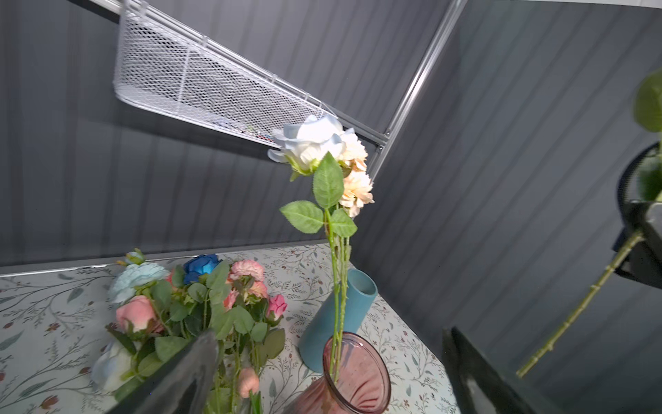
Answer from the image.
To keep a tool well away from the dark blue rose at (201,265), on which side of the vase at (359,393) should it wait, right or left in the image?
right
If the gripper pushed the dark blue rose at (201,265) sideways away from itself, which way would the dark blue rose at (201,265) slide, left or right, from the camera's view?
left
If pixel size alone were used to judge real size, would that method overestimate or underestimate the vase relative to the blue cup?
overestimate
